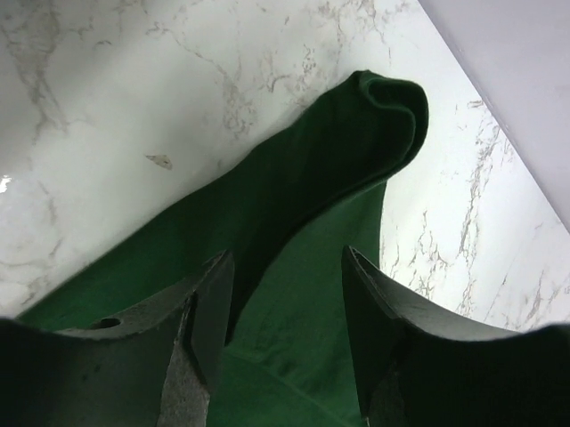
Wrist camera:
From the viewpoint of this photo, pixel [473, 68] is 24.2 cm away.
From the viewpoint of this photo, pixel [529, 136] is 27.0 cm away.
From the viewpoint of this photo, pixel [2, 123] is 12.8 cm away.
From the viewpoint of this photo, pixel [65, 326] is 14.4 cm away.
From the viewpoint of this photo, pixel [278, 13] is 17.3 cm away.
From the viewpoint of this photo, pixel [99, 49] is 13.9 cm away.
